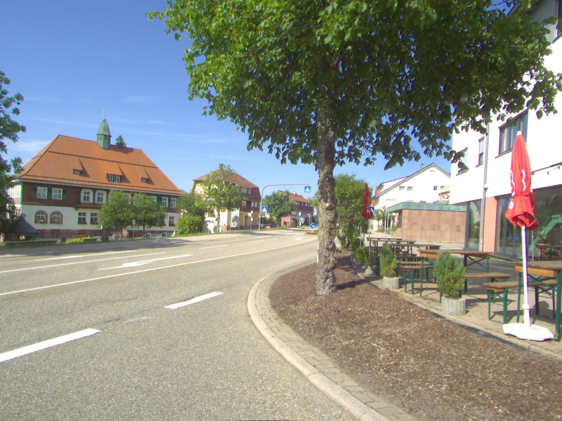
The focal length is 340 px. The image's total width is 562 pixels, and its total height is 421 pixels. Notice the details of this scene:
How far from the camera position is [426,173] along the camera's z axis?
6563 cm

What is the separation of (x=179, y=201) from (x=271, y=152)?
187 ft

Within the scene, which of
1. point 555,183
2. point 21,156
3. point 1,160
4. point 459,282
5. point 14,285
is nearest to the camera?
point 459,282

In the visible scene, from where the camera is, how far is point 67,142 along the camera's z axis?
5982cm

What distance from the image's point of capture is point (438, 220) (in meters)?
32.1

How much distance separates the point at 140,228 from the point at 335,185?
2513 inches

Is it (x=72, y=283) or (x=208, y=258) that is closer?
(x=72, y=283)

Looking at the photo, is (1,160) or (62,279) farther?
(1,160)

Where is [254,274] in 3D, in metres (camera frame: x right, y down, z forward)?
(-0.81, 1.83, 10.23)

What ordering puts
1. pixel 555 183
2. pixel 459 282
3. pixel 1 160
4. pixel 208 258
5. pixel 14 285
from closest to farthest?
pixel 459 282, pixel 14 285, pixel 555 183, pixel 208 258, pixel 1 160

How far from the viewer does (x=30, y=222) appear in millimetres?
51126

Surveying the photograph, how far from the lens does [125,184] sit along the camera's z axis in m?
62.1

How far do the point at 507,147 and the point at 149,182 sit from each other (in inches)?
2440

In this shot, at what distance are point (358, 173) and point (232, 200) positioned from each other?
18114 millimetres

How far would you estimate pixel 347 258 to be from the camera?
13205 millimetres

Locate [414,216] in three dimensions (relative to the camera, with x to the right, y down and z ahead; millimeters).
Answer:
(12315, 553, 32498)

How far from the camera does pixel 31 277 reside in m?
8.52

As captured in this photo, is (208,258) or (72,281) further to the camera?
(208,258)

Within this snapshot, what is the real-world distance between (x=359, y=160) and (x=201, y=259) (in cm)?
775

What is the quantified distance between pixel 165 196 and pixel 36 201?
21.9 meters

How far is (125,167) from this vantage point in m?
64.9

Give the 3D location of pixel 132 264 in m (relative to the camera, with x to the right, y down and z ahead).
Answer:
(-5.14, 1.79, 11.65)

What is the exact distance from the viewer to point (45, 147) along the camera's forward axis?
59744 mm
